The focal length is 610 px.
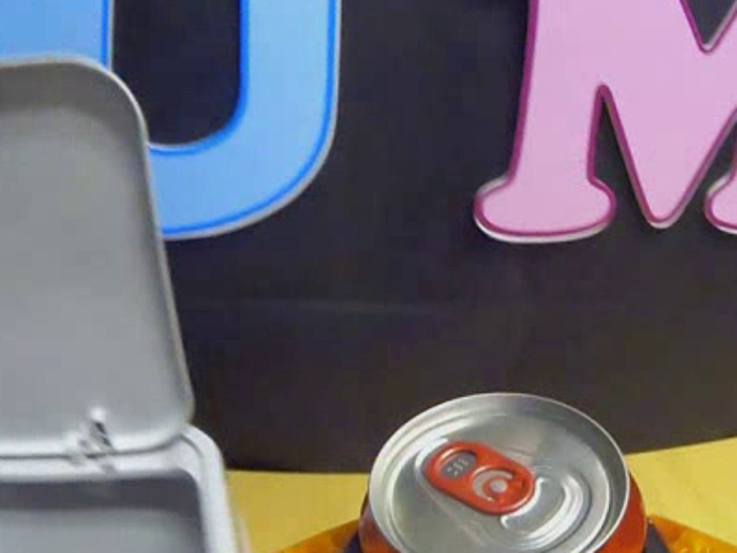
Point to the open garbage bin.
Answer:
[6, 533]

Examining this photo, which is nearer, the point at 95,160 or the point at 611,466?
the point at 611,466

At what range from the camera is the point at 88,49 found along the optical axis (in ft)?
1.286

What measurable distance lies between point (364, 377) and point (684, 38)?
0.445 metres

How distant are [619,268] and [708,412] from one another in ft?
0.921

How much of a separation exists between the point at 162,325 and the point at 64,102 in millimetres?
121

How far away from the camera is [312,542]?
0.427ft

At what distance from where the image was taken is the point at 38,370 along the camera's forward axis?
258mm

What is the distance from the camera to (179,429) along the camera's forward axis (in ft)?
0.948

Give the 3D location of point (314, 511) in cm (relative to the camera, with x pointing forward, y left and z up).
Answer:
(59.8, 6.9, -28.5)

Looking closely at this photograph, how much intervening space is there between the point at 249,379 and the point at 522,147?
0.350 m

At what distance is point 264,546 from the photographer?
0.550 metres

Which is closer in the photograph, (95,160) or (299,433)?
(95,160)

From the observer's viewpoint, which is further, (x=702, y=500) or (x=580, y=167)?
(x=702, y=500)

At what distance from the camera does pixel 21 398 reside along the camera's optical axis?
0.262 metres

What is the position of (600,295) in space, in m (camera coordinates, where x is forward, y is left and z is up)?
(0.511, -0.210, -0.022)

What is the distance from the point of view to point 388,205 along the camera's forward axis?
0.465 meters

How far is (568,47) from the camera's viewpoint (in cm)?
39.3
